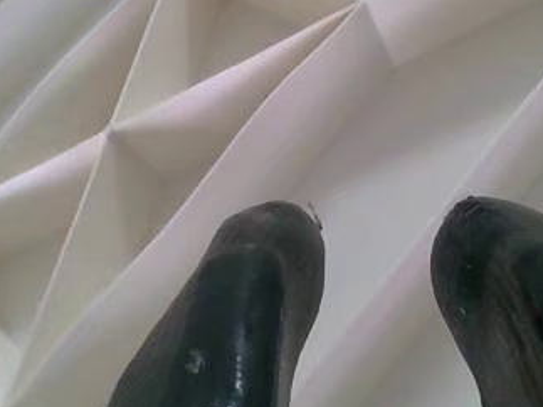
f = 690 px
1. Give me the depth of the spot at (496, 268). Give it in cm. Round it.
That's 7 cm.
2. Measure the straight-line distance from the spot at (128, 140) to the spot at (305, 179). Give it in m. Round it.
Approximately 0.06 m.
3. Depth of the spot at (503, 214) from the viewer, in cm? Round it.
Roughly 8 cm from the viewpoint.
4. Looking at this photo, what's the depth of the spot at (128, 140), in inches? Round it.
Depth: 8 in.
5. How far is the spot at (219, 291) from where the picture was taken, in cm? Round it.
About 7 cm from the camera.
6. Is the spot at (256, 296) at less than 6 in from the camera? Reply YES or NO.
YES
